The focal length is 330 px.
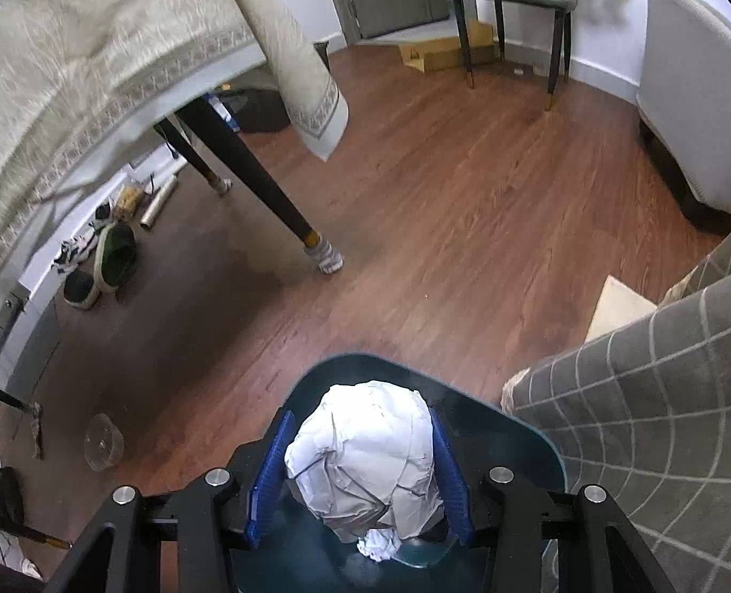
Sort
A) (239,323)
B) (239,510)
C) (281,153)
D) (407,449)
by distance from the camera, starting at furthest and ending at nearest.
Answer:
(281,153), (239,323), (407,449), (239,510)

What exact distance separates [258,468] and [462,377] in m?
0.467

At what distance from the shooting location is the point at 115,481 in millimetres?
505

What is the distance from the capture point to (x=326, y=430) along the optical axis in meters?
0.093

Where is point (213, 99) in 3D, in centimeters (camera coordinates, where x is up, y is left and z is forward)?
(79.1, 58.4, 102.6)

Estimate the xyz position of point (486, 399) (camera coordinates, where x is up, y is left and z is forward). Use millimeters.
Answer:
(-158, -190, 472)

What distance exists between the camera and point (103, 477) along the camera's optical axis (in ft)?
1.684

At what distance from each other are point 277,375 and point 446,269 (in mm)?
369

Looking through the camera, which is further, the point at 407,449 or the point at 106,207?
the point at 106,207

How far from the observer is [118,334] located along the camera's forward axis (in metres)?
0.733

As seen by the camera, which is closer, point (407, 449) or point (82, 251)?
point (407, 449)

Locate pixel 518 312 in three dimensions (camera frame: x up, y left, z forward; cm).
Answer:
(-2.4, -26.8, 53.3)

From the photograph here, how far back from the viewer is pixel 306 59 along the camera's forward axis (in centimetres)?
28.4

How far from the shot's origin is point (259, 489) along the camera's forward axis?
0.069m

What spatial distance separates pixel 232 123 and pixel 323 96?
1060 mm

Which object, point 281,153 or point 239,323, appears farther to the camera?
point 281,153

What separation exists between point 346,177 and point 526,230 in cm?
46.3

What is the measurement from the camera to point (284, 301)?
65.2cm

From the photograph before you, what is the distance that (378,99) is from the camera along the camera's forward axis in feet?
3.480

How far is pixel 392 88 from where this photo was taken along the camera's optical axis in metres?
1.101

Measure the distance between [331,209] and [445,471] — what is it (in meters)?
0.737

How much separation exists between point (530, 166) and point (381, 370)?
0.739 meters

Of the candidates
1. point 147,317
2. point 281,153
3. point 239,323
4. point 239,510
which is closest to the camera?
point 239,510
